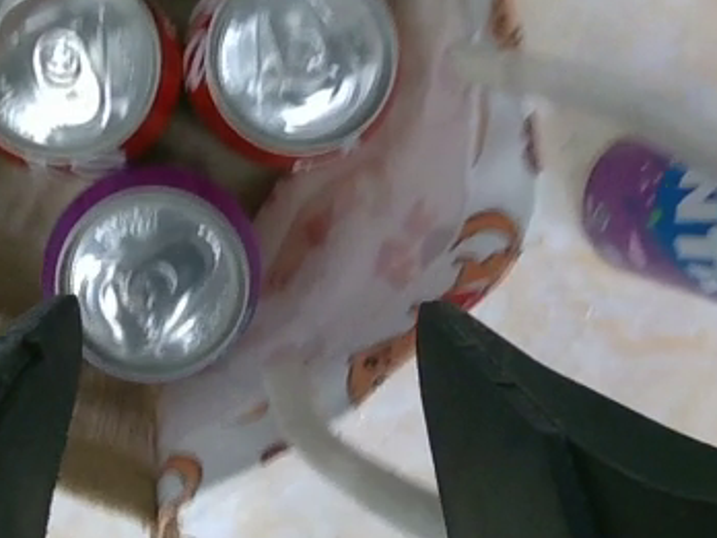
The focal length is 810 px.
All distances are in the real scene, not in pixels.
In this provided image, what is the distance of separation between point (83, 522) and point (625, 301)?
0.861 feet

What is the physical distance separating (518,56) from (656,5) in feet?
0.624

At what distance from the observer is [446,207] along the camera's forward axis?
24.0cm

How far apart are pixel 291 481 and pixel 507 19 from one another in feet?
0.770

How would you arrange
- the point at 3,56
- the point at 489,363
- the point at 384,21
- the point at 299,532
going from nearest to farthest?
the point at 489,363 → the point at 3,56 → the point at 384,21 → the point at 299,532

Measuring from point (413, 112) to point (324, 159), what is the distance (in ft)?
0.115

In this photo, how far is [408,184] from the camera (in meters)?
0.253

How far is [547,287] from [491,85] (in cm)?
17.6

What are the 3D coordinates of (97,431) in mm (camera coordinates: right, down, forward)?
(-73, 46, 224)

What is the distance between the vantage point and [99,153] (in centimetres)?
21.7

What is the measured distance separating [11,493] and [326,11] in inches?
6.35

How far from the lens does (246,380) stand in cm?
23.8

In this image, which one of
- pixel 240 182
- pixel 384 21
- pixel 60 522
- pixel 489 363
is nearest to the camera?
pixel 489 363

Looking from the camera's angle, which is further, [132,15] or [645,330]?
[645,330]

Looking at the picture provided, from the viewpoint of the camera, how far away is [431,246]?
0.239 meters

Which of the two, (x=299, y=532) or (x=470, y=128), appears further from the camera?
(x=299, y=532)

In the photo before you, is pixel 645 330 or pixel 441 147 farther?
pixel 645 330

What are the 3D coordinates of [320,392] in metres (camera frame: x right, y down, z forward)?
(-0.011, 0.032, 0.218)

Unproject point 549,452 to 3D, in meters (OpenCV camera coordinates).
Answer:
(0.019, 0.018, 0.084)

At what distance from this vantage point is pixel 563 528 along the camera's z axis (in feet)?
0.263

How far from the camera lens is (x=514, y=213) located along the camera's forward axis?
0.224 metres

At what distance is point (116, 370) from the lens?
229 millimetres

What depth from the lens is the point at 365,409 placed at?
0.369m
